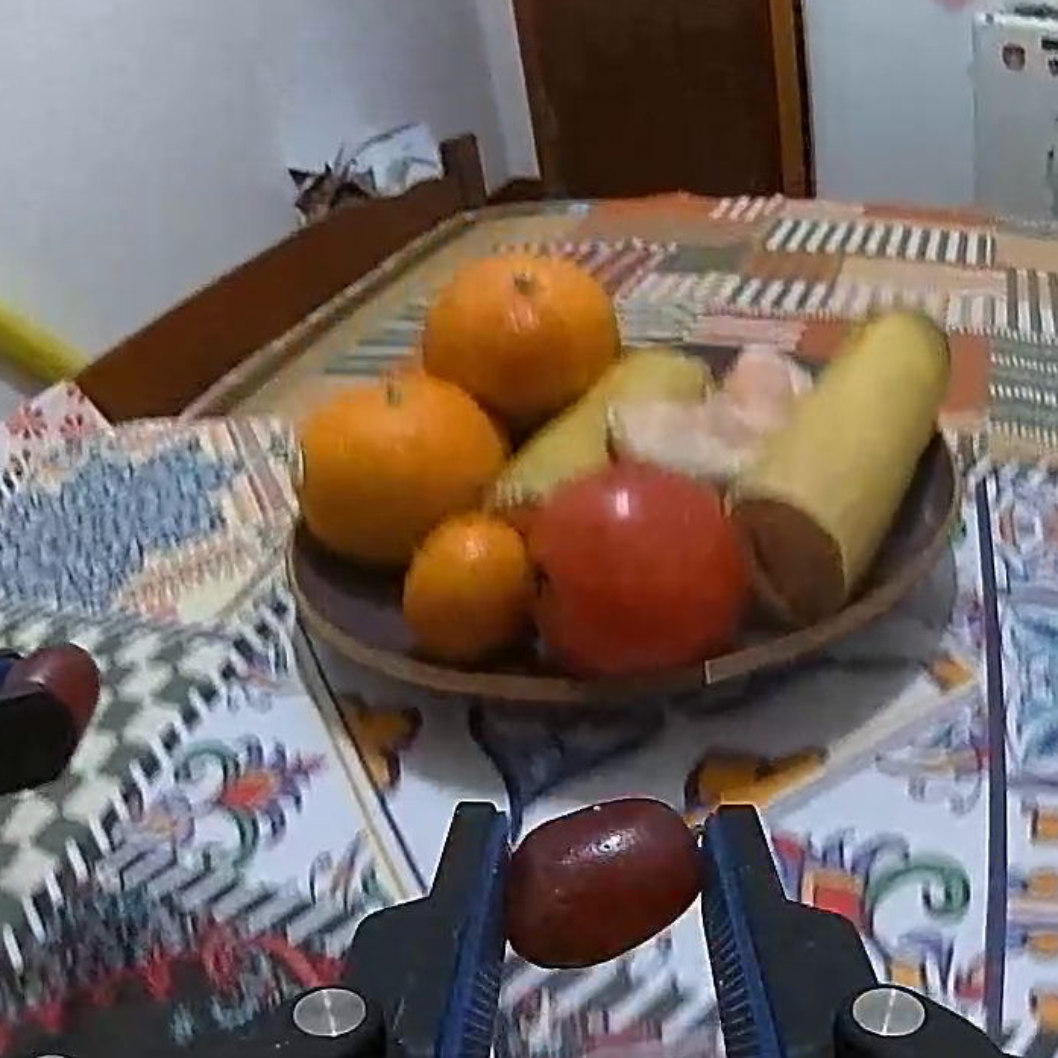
> Which is farther away in this picture, the brown plate or the red tomato at (642, 579)? Answer in a sentence.
My answer is the brown plate.
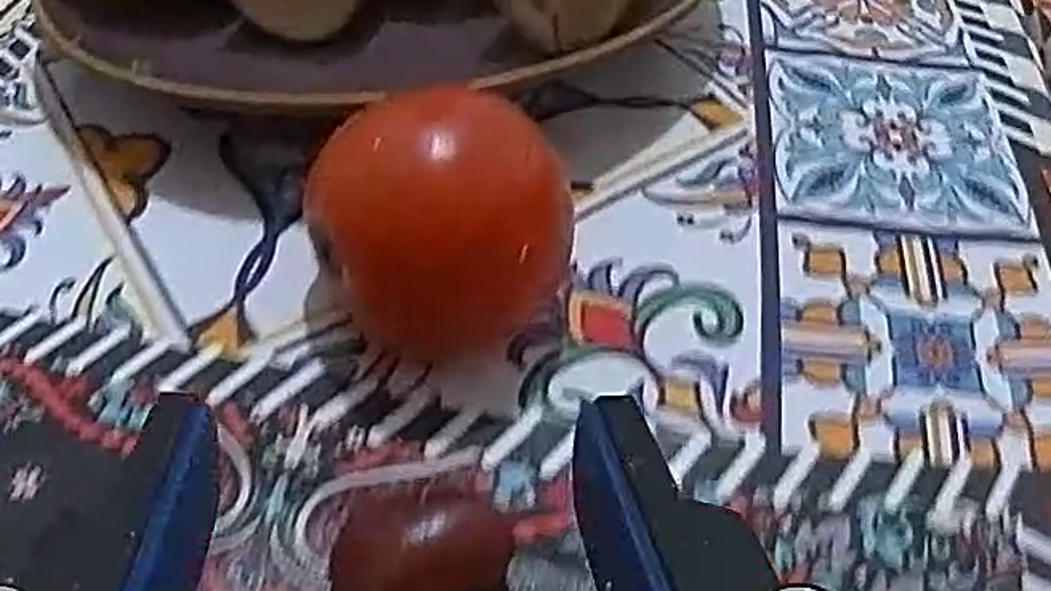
> Which is farther away in this picture, the plate or the tomato at (438, 202)? Answer in a sentence.
My answer is the plate.
